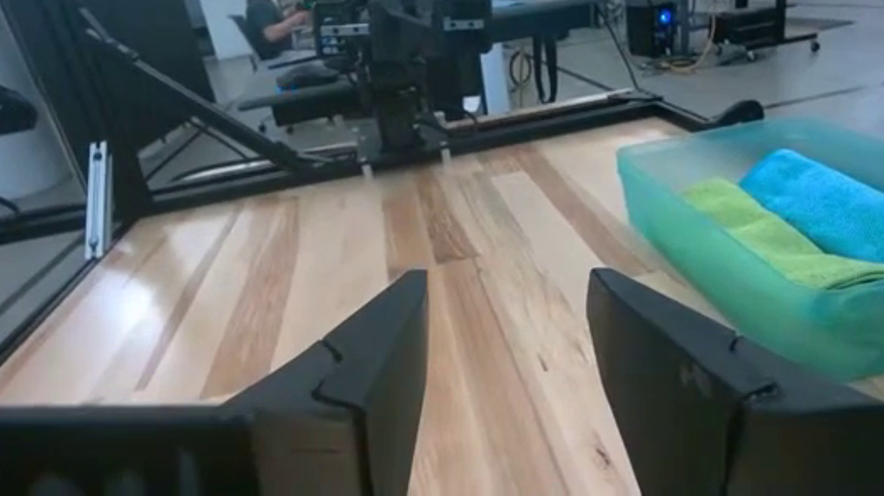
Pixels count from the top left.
### Give the distance from the end effector fingertips to the green towel at (820, 270).
(A) 0.156 metres
(B) 0.045 metres
(C) 0.291 metres
(D) 0.084 metres
C

### Check: the cloth at (866, 225) lies to the left of the end effector?
(A) No
(B) Yes
A

### Along the approach direction, how far is the cloth at (866, 225) past the fingertips?
(A) 0.244 metres
(B) 0.031 metres
(C) 0.062 metres
(D) 0.123 metres
A

